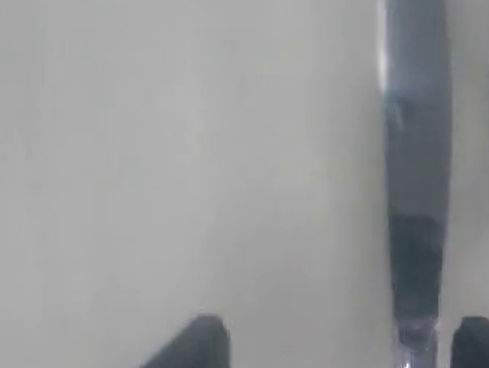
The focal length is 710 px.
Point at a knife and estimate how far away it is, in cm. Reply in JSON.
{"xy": [414, 36], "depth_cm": 17.6}
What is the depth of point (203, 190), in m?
0.181
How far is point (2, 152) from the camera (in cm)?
17.7
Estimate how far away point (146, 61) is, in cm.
17.7
